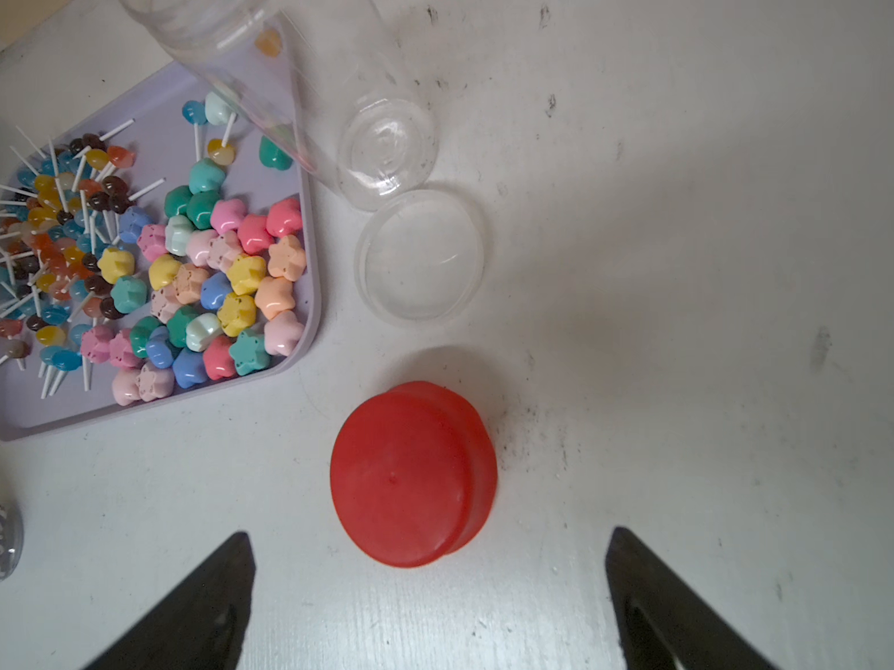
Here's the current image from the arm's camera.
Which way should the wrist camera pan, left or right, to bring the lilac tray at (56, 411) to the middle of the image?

Left.

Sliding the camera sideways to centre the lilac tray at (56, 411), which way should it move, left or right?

Left.

